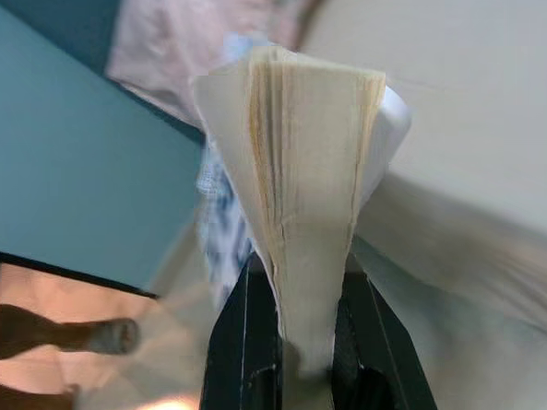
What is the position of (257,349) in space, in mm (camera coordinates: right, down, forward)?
(-3, 25, 63)

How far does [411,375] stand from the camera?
64 mm

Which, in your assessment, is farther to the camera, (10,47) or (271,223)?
(10,47)

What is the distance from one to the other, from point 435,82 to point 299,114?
365 millimetres

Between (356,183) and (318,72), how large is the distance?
2.2cm

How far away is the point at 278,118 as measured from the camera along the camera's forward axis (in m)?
0.068

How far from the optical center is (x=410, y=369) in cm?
6.5

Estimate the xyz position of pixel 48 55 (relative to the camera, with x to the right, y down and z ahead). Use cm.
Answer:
(-51.3, -34.0, 83.3)

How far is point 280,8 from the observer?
0.528 m

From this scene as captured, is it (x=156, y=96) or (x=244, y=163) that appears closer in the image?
(x=244, y=163)

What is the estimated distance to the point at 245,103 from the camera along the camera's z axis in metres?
0.069

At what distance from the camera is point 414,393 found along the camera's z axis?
62mm

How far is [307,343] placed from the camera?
73 mm

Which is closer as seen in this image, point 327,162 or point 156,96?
point 327,162

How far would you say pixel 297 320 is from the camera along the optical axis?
0.072 m

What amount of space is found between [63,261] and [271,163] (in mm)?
1115

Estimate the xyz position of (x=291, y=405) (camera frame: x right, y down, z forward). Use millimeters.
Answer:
(4, 40, 75)

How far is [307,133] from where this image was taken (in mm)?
68

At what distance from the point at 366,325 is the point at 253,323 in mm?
21

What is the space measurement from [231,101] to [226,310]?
0.040 metres
